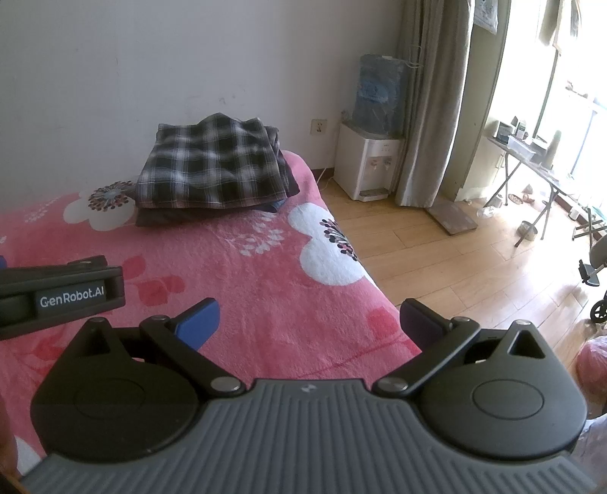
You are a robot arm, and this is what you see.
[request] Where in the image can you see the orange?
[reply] Not visible
[request] i need the depth for the spot at x=299, y=163
[centimetres] Number only.
[reply] 66.2
[request] Using depth, how far is the spot at x=283, y=263 from the spot at x=452, y=40? [centimetres] Number only.
[reply] 116.0
[request] Can you see a folding table? (yes/no)
[reply] Yes
